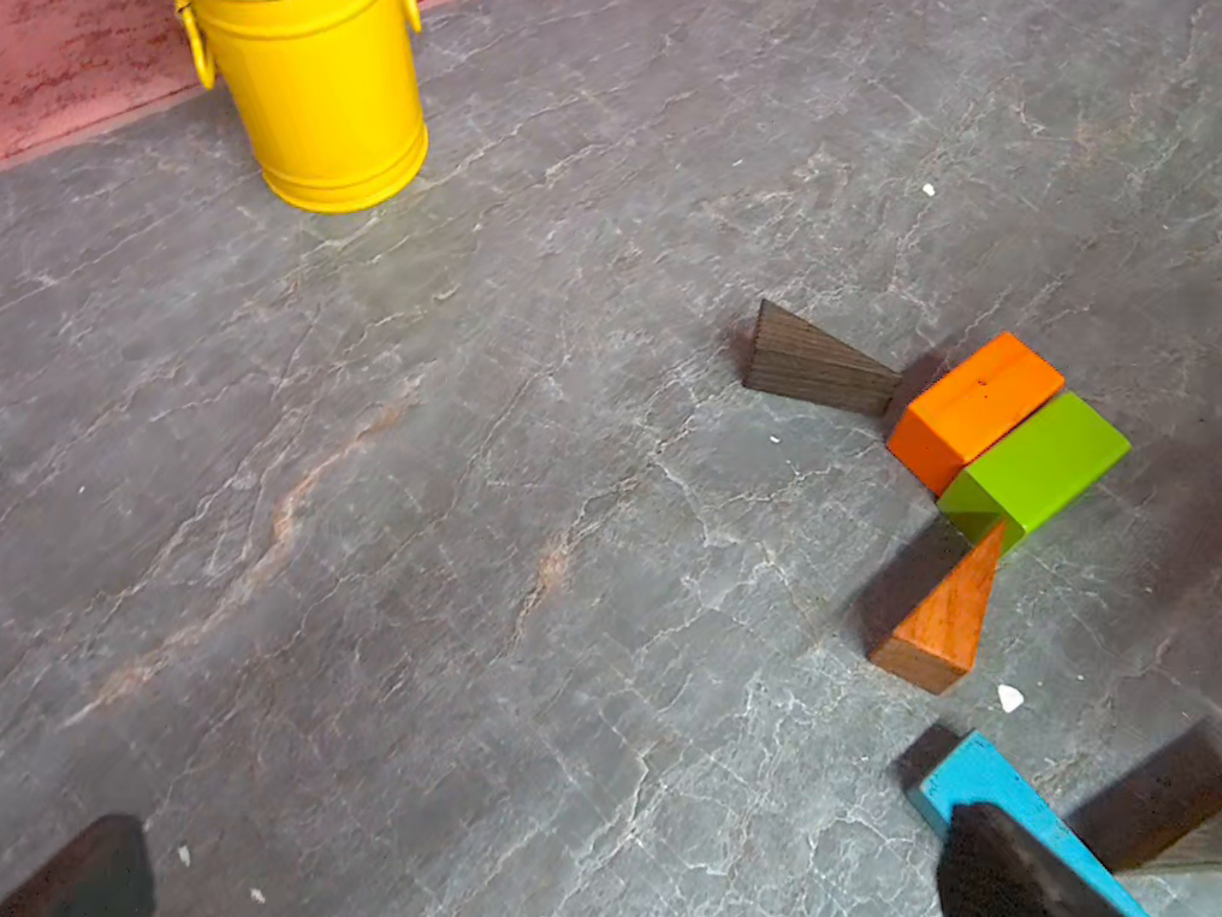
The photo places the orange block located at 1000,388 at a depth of 32 centimetres.
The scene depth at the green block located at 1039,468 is 30 centimetres.
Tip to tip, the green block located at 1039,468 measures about 7 centimetres.
